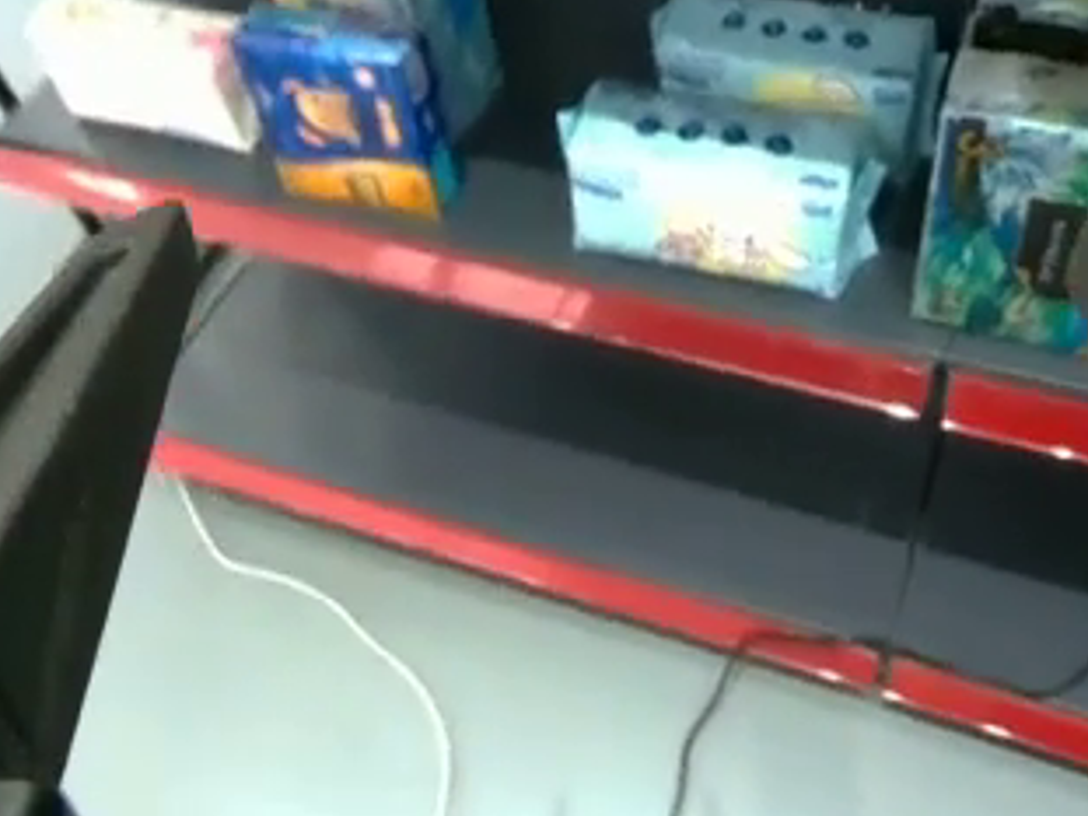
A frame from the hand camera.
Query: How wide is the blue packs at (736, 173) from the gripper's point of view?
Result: 10.3 centimeters
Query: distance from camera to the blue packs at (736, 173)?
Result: 75.6 centimeters
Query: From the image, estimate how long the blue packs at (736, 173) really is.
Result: 20.8 centimeters
